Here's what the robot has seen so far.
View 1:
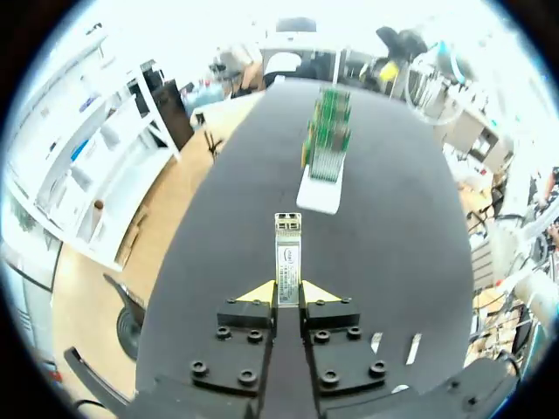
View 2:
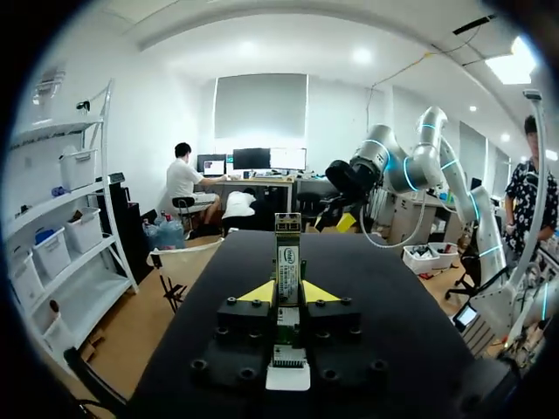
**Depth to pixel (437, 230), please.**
174.7 cm

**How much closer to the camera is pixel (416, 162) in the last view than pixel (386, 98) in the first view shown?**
22.8 cm

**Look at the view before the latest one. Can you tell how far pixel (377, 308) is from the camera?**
24.8 cm

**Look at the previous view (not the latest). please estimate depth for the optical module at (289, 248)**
10.7 cm

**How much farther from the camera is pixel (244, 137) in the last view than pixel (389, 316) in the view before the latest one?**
267.2 cm

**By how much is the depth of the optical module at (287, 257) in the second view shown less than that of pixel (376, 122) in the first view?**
39.0 cm

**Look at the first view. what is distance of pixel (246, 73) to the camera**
183.1 cm

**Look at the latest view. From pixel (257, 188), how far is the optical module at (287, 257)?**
283.2 cm

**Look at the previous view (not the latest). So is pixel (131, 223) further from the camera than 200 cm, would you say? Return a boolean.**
false

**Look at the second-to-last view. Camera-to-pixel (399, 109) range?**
56.8 cm

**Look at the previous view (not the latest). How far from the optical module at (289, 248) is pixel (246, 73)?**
257.3 cm

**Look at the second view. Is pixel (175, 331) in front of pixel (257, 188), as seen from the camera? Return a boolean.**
true

